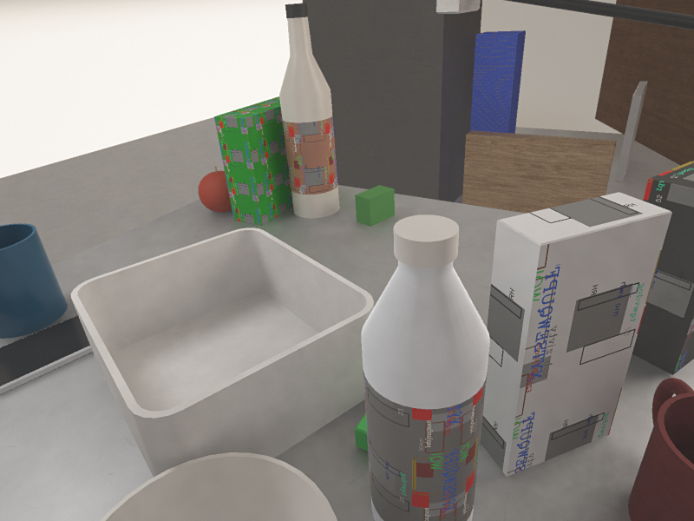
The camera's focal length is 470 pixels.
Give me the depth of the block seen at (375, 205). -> 70.2 cm.
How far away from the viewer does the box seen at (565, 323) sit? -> 27.6 cm.
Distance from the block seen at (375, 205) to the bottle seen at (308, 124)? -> 15.2 cm.
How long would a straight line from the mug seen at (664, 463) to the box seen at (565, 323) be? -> 8.8 cm.
